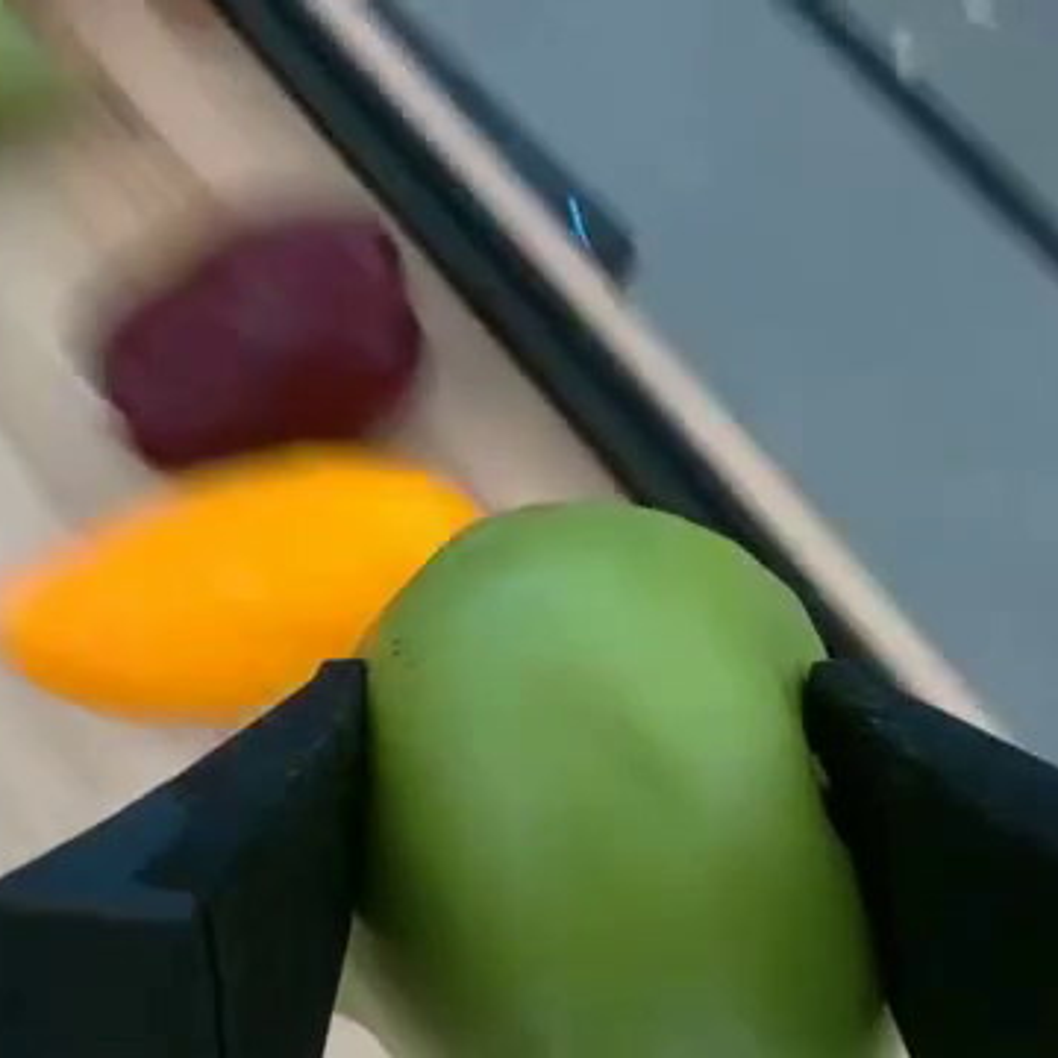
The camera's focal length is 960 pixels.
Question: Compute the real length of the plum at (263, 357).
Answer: 7.5 centimetres

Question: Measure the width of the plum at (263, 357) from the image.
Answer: 5.0 centimetres

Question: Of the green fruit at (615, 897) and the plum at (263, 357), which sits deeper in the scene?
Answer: The plum

